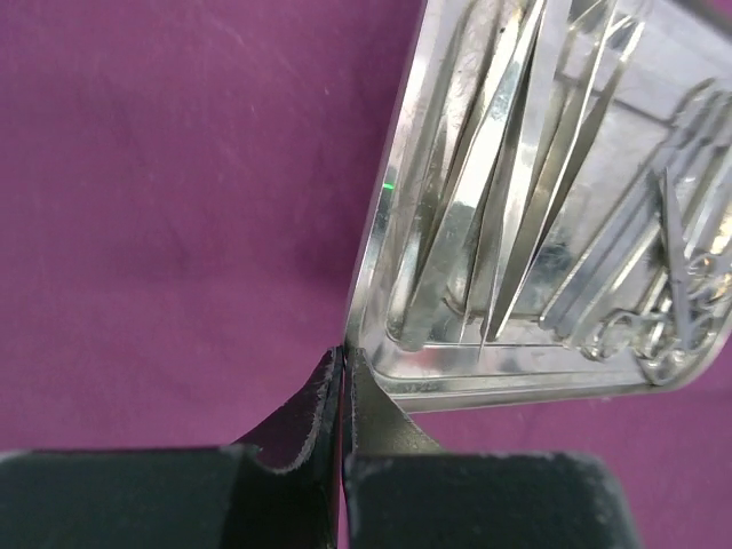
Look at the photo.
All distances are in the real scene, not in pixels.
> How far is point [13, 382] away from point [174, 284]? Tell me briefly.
Straight-line distance, point [13, 382] to point [174, 284]: 9.3 cm.
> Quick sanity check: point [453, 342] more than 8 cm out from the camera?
yes
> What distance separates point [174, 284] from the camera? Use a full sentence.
Judging by eye, point [174, 284] is 20.4 cm from the camera.
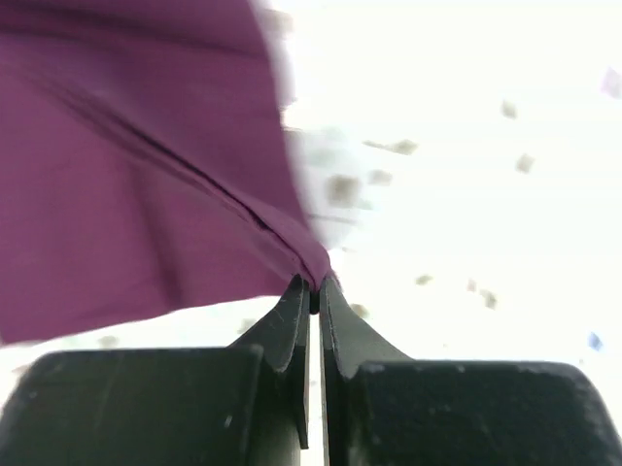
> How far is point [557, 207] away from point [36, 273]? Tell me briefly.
Straight-line distance, point [557, 207] to point [36, 273]: 40.7 cm.
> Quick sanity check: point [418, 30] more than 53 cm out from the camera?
no
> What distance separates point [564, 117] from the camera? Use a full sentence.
Judging by eye, point [564, 117] is 28.1 cm from the camera.
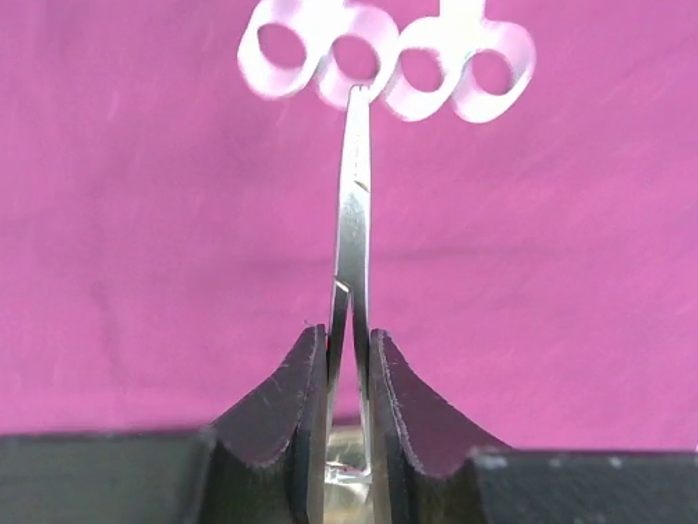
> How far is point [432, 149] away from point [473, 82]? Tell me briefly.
Straight-line distance, point [432, 149] to point [473, 82]: 2.9 cm.
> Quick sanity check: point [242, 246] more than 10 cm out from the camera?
yes
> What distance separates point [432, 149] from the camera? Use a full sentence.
Judging by eye, point [432, 149] is 21.5 cm from the camera.
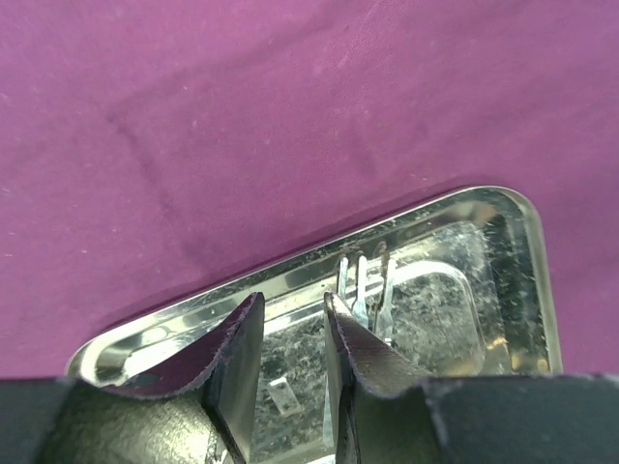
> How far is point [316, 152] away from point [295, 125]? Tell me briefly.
Straight-line distance, point [316, 152] to point [295, 125]: 1.5 cm.
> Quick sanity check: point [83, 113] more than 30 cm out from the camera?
no
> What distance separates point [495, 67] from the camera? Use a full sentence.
Judging by eye, point [495, 67] is 16.0 cm from the camera.
